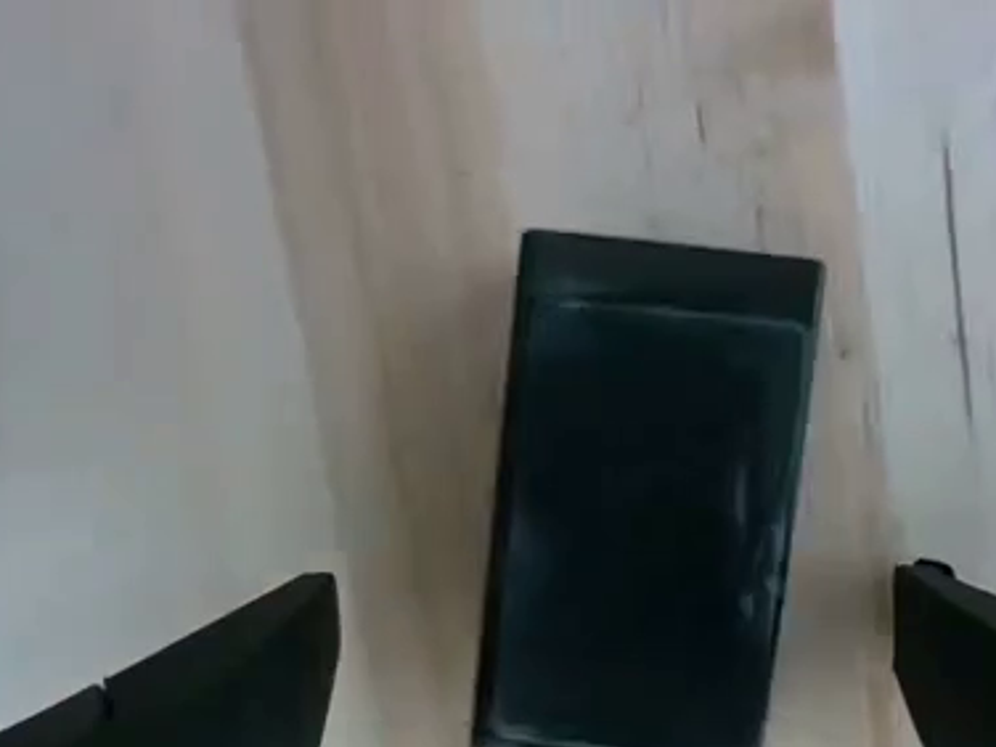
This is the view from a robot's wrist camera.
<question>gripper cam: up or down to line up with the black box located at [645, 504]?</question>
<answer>up</answer>
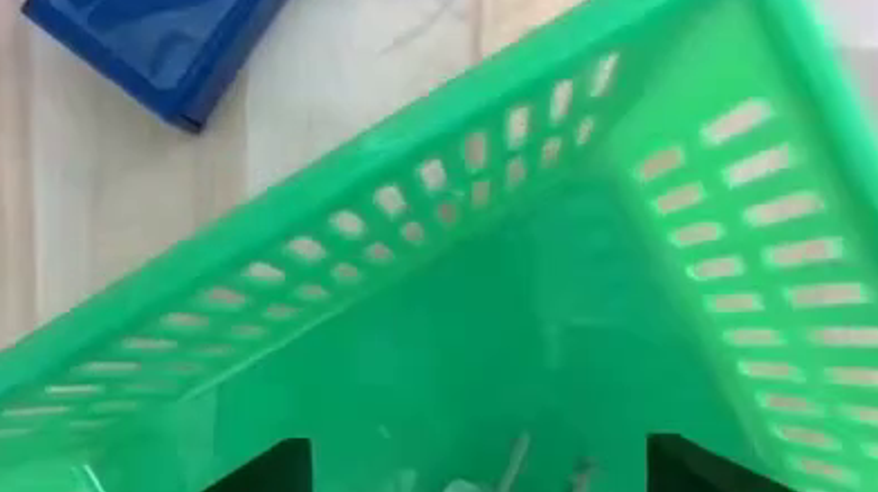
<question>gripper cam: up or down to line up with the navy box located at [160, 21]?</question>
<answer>up</answer>
